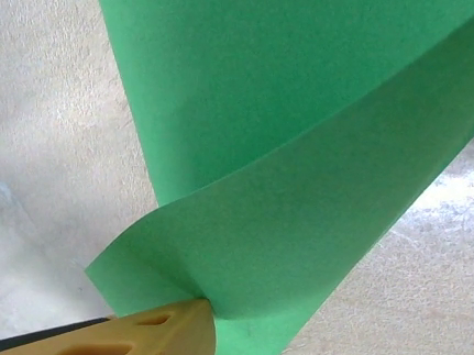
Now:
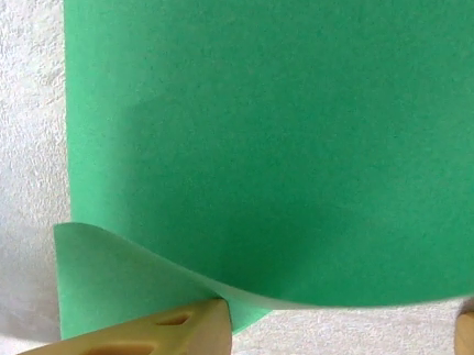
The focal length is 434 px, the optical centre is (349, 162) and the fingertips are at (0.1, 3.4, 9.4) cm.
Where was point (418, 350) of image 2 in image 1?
[448, 344]
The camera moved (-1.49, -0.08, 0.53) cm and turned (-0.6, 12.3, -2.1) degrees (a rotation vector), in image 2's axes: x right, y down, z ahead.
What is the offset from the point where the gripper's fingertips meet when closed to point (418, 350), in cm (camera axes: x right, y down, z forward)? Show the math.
In image 1: (448, 344)
Lens distortion: small
Corrected for the turn = (448, 344) rotated by (0.6, -12.3, 2.1) degrees = (347, 336)
Shift in x = 347 - 418 = -71 px
Pixels from centre = 347 - 349 = -2 px
Depth = (focal length * move right - pixels from centre * move ahead) / shift = (434 * (-1.49) - (-2) * 0.53) / (-71) = (-646.66 - (-1.06)) / (-71) = -645.6 / (-71) = 9.1 cm
Right of the camera = (x - centre x) * depth / focal length = (418 - 349) * 9.1 / 434 = 1.4 cm
Down from the camera = (y - centre y) * depth / focal length = (350 - 162) * 9.1 / 434 = 3.9 cm
From the fingertips = (right, down, depth) - fingertips = (1.4, 3.9, 9.1) - (0.1, 3.4, 9.4) = (1.3, 0.5, -0.3) cm
Is that point where the fingertips would close? yes
